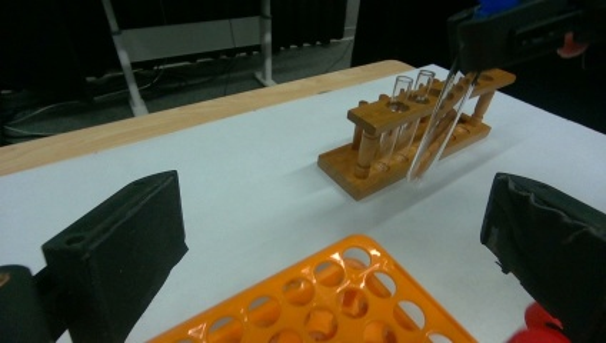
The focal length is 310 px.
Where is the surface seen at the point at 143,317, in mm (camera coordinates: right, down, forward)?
(-109, 100, 211)

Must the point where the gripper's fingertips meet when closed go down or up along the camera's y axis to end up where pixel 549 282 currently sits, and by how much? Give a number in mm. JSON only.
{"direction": "down", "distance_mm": 17}

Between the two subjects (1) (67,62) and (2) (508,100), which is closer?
(2) (508,100)

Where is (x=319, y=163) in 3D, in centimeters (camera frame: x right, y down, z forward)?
(1.8, -1.0, 34.7)

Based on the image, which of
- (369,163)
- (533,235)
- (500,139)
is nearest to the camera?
(533,235)

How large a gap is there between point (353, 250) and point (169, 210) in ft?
0.512

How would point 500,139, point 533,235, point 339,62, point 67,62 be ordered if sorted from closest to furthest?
point 533,235 < point 500,139 < point 67,62 < point 339,62

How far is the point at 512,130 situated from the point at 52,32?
1639 mm

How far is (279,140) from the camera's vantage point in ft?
1.261

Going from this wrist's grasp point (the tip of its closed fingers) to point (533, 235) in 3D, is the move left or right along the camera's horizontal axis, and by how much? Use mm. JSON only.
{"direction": "right", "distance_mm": 43}

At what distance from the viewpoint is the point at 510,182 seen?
0.077 meters

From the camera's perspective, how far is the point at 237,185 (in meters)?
0.320

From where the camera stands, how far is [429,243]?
10.82 inches

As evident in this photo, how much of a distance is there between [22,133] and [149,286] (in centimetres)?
185.3

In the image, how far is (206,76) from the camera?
2.010 m

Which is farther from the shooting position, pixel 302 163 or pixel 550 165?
pixel 550 165

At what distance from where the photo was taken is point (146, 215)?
0.071 metres

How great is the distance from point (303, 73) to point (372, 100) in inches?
69.09

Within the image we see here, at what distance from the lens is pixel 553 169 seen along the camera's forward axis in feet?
1.213

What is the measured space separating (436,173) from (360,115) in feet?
0.454

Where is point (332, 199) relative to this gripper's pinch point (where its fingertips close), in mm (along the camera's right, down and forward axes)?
(20, 20, 198)

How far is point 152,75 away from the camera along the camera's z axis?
1946 millimetres

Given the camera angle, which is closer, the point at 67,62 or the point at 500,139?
the point at 500,139

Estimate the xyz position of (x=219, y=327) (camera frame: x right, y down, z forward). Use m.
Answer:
(-0.045, 0.084, 0.166)

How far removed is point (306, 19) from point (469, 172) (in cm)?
235.3

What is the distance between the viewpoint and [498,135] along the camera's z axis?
0.425 metres

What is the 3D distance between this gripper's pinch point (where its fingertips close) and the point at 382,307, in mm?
99
